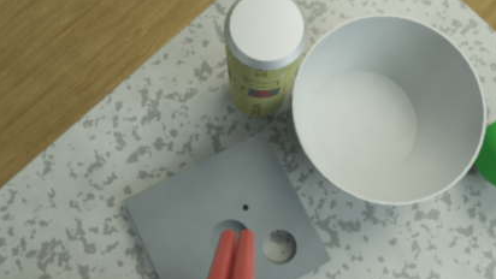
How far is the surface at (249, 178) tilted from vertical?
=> 90°.
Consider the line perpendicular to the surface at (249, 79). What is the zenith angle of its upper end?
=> 90°.
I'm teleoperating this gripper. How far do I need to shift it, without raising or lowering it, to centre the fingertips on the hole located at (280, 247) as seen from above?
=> 1.5 in.
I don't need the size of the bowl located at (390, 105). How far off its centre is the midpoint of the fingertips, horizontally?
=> 6.1 in.
